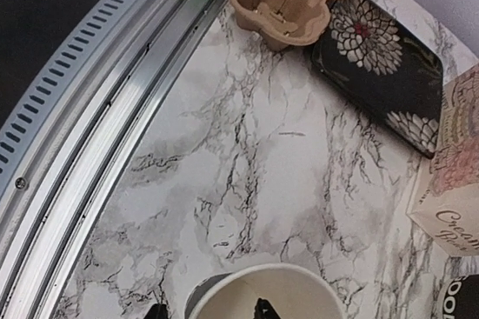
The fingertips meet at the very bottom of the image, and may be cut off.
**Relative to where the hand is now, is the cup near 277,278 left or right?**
right

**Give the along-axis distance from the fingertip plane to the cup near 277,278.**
0.034 meters

